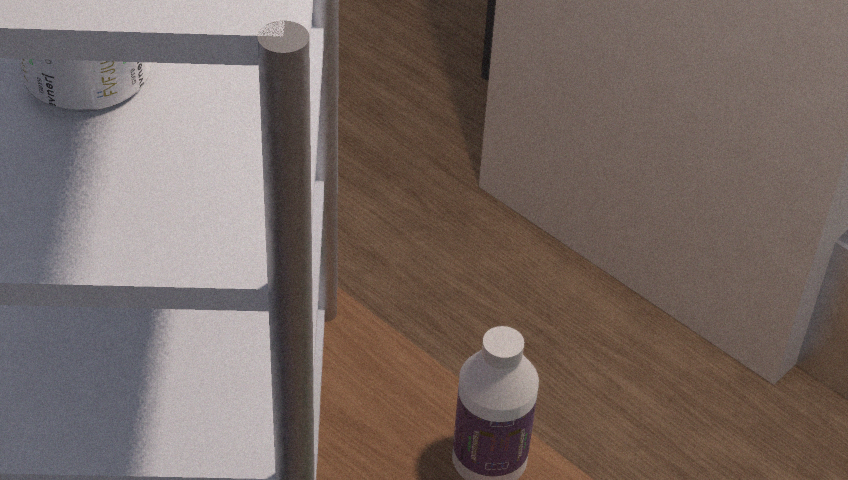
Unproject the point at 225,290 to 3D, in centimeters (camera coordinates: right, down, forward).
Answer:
(-9.2, 2.3, 72.4)

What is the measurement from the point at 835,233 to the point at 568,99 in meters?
0.457

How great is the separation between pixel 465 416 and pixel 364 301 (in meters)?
1.344

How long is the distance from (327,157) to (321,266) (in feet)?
0.393

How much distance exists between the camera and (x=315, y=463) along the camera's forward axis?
1199 mm

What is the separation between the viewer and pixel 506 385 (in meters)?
1.136

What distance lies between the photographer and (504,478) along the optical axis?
3.944ft

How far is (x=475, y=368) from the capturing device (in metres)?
1.145

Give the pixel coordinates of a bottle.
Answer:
(495, 409)

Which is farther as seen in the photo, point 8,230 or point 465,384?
point 465,384

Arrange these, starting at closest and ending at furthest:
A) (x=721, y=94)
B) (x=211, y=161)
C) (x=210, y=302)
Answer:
(x=210, y=302)
(x=211, y=161)
(x=721, y=94)

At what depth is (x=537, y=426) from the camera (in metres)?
2.340

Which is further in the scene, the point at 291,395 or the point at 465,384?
the point at 465,384

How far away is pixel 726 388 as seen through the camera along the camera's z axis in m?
2.408

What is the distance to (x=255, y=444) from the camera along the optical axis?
0.843 m

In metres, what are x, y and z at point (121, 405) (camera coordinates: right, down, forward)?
(-0.166, 0.091, 0.858)

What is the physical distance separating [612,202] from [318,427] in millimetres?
1311

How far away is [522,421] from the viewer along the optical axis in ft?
3.804
